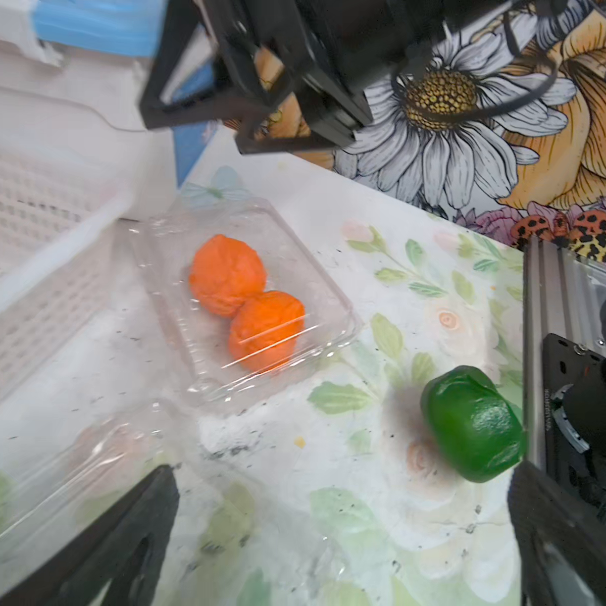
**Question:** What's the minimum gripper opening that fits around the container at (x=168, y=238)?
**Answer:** ~166 mm

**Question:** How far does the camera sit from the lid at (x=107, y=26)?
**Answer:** ~239 mm

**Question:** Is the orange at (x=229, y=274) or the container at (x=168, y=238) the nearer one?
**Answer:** the orange

